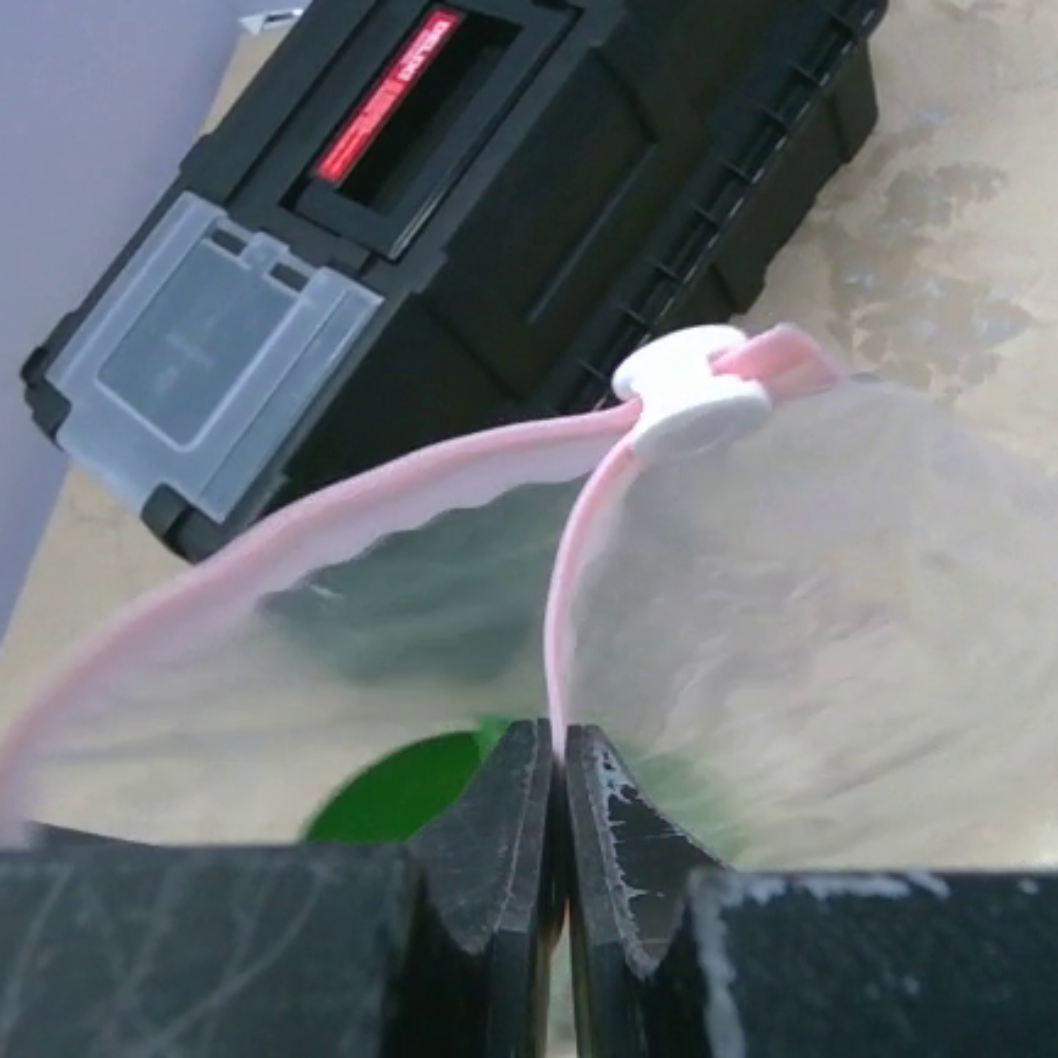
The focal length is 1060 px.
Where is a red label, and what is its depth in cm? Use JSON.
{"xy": [438, 25], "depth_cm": 44.4}
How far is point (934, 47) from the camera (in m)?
0.591
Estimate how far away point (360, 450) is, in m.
0.404
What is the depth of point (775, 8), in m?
0.463
